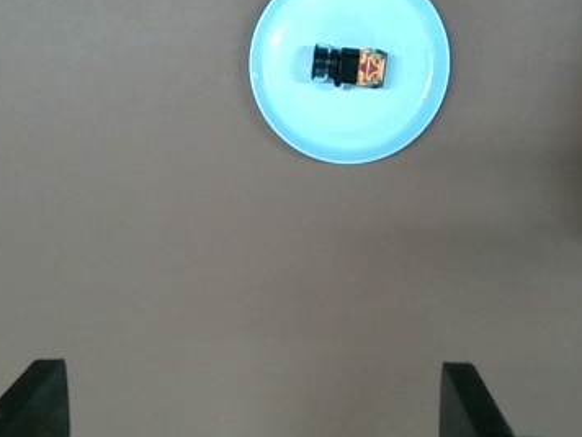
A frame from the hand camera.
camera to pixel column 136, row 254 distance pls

Roughly 64 centimetres

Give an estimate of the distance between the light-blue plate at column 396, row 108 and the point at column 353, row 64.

Roughly 6 centimetres

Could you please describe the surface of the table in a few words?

Plain, smooth and unpatterned

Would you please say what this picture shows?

The picture shows a small dark cylindrical object with an orange patterned end lying on a round light-blue plate, on a plain brownish-grey surface, with two dark gripper fingers at the bottom edge.

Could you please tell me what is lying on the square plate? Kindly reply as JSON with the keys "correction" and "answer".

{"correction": "The plate is round, not square.", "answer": "A small, dark cylindrical object with an orange patterned section"}

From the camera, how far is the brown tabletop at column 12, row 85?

Roughly 61 centimetres

